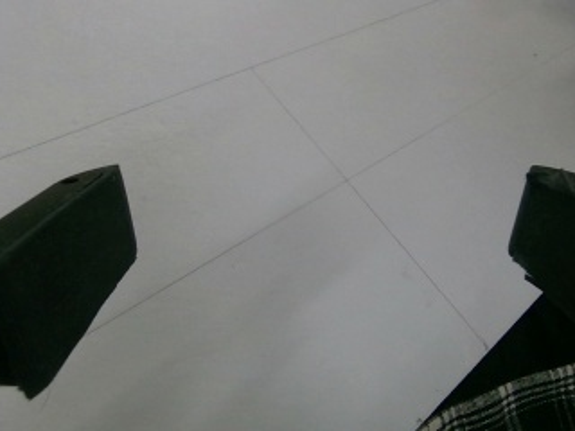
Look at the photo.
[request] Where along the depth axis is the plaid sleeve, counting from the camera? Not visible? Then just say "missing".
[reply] 175mm
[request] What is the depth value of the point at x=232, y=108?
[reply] 220mm
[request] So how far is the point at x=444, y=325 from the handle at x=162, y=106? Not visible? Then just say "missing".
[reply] missing
